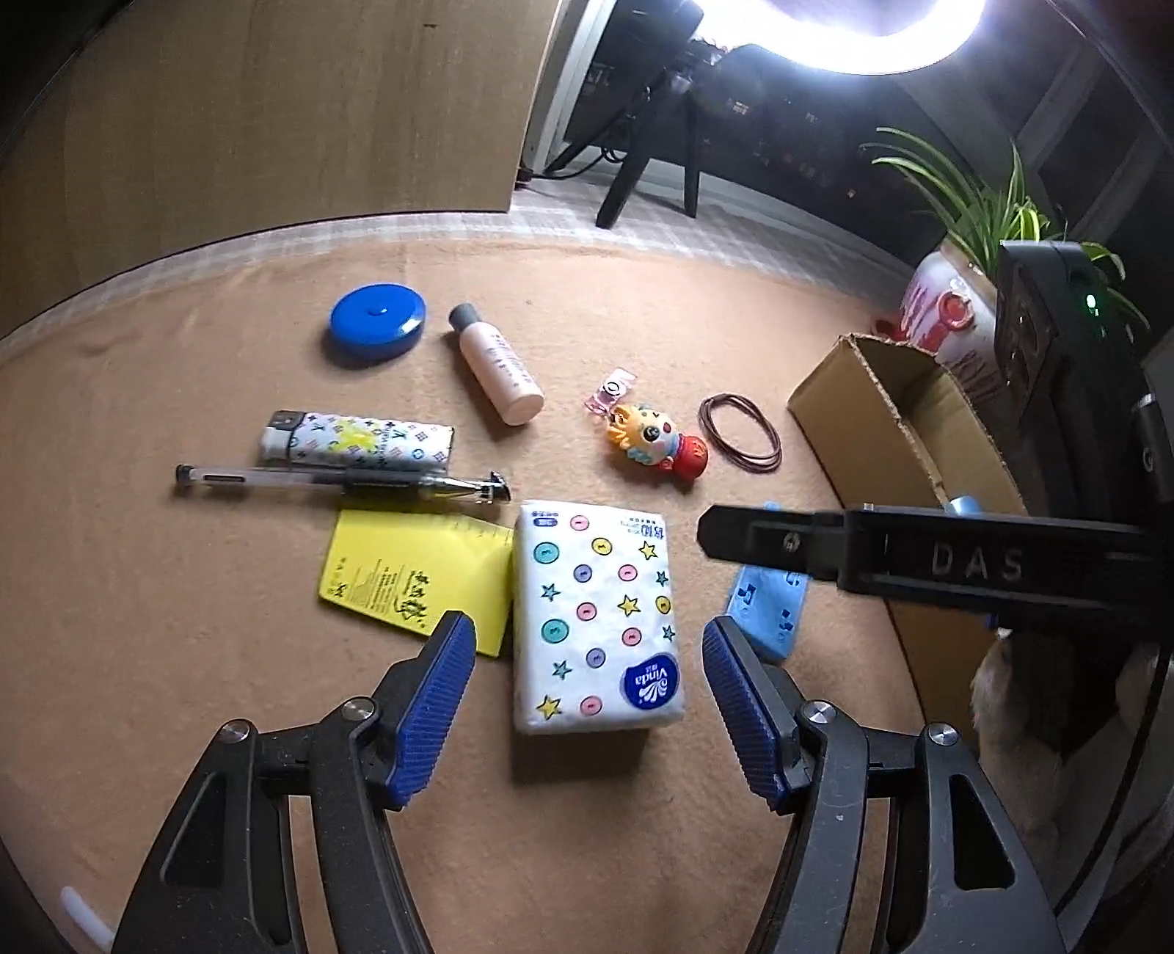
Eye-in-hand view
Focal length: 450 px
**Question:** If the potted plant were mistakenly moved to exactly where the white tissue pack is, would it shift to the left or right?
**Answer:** left

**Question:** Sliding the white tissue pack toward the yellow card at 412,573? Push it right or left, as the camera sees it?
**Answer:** left

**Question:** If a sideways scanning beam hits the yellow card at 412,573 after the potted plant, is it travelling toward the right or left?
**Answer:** left

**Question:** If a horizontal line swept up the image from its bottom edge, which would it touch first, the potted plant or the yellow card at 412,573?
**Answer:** the yellow card

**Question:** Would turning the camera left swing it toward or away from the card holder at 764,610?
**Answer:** away from

